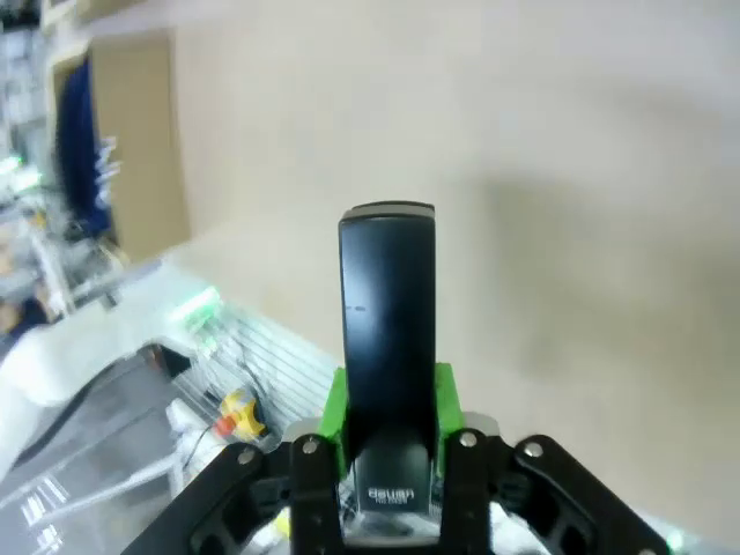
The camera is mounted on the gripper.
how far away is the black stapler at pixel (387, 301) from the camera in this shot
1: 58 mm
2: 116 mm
2
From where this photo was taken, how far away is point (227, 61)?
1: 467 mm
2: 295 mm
2
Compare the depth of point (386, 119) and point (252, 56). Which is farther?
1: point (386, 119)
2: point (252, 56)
2
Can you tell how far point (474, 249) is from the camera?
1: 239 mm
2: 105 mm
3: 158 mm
1
